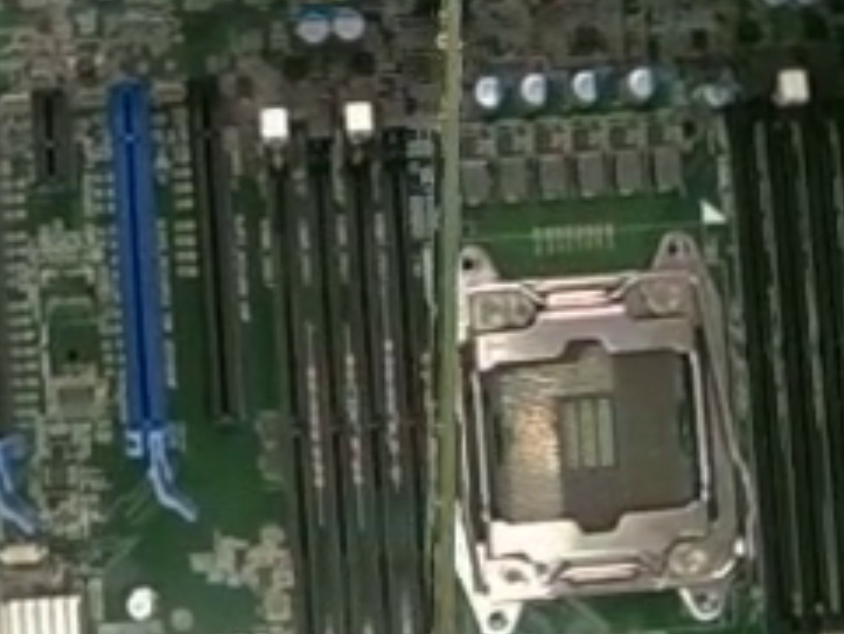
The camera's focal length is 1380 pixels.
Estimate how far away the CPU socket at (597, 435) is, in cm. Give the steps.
Physical size ≈ 8.3 cm
Edge pixels: (589, 279), (606, 594)
Apparent size = √((606 − 589)² + (594 − 279)²) = 315 px
Distance = focal length × physical size / apparent size = 1380 × 8.3 / 315 = 36.4 cm
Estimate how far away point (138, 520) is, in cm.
36.2
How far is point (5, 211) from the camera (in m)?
0.366
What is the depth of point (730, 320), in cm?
37.1
